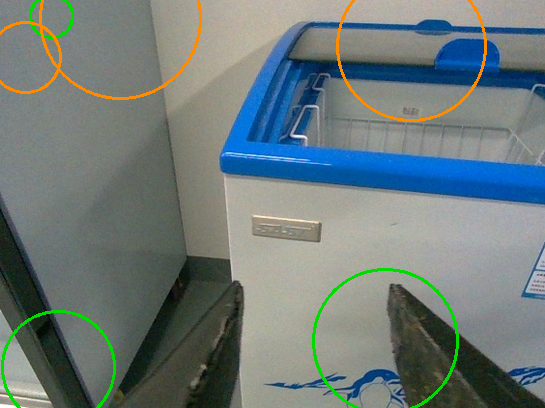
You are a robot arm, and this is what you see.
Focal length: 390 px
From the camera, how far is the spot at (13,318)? The depth is 57.4 cm.
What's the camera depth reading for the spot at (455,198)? It's roughly 33.5 cm from the lens.
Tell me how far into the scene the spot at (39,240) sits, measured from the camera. Somewhere near 59.0 cm.
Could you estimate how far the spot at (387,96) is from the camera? Approximately 80.9 cm.
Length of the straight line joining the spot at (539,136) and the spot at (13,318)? Roughly 91.7 cm.
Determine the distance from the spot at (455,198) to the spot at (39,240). Approximately 57.9 cm.
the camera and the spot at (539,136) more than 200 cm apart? no
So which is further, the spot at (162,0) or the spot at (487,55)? The spot at (162,0) is more distant.
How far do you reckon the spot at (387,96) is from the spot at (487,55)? approx 32.3 cm
